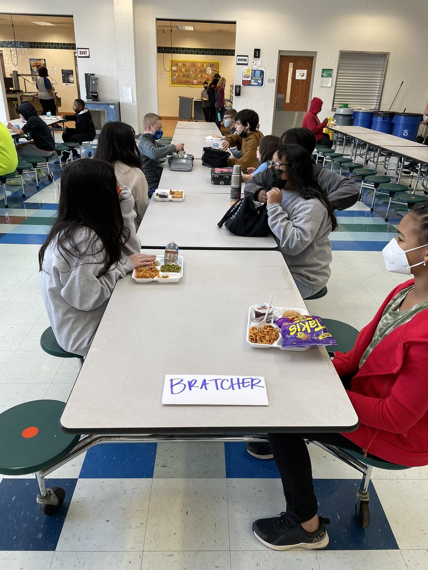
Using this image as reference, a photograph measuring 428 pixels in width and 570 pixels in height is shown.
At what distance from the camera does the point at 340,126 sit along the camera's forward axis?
29.1ft

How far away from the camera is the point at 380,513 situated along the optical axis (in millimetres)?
1702

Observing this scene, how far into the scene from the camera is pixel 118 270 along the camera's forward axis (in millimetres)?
1842

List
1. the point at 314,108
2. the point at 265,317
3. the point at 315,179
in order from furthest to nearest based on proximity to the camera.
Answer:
the point at 314,108
the point at 315,179
the point at 265,317

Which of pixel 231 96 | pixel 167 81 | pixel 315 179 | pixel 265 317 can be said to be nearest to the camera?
pixel 265 317

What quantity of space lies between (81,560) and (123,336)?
31.3 inches

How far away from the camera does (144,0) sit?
996 centimetres

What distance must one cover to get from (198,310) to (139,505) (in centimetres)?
81

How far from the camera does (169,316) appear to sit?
1.61 meters

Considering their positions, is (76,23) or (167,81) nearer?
(76,23)

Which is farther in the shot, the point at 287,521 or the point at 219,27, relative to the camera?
the point at 219,27

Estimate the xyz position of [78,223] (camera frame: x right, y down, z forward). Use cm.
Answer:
(-54, -25, 168)

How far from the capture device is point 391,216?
18.4ft

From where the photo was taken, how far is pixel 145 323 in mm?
1559

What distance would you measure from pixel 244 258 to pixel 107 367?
104 centimetres

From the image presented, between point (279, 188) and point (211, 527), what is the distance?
1.67 meters

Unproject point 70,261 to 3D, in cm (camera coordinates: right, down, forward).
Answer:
(-55, -9, 164)

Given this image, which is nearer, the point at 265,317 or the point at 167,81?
the point at 265,317

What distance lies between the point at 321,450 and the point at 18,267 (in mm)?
2944

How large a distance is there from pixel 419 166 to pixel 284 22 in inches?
260

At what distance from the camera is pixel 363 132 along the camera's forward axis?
26.1ft

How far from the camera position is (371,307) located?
129 inches

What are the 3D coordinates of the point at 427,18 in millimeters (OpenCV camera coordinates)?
(5275, -6590, 10492)
